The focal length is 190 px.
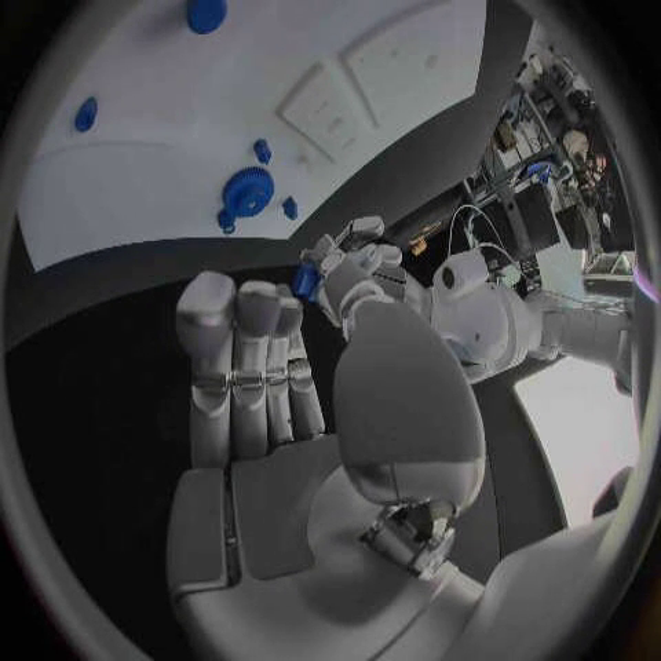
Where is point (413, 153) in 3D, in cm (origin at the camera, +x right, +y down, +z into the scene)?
(15.7, -24.9, 25.0)

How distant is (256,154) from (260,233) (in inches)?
6.04

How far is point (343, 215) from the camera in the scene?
387 millimetres

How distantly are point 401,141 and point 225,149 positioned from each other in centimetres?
24.6

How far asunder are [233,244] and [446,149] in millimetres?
433

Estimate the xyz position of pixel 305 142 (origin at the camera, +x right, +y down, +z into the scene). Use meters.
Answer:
(-0.021, -0.159, 0.159)

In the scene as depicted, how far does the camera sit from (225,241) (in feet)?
0.83

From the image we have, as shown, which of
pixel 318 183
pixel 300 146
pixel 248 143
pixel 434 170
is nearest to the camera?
pixel 248 143

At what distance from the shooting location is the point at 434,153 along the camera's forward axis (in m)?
0.27

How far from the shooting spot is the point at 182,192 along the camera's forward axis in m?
0.13

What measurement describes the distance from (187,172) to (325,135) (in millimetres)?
139

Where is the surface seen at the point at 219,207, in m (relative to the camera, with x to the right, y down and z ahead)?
(-0.123, -0.114, 0.178)

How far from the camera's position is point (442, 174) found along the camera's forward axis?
35.9 cm

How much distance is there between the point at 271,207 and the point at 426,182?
0.40m

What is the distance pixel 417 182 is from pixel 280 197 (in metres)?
0.35

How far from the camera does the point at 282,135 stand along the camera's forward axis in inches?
5.49

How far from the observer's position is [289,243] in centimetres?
38.5

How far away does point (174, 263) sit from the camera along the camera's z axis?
213 mm

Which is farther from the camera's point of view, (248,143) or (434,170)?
(434,170)

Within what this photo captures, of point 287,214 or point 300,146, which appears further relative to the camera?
point 287,214

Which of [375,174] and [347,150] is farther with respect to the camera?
[375,174]

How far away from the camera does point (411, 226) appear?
133.2 cm

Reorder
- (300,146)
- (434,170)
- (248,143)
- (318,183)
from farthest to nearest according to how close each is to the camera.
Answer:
(434,170), (318,183), (300,146), (248,143)
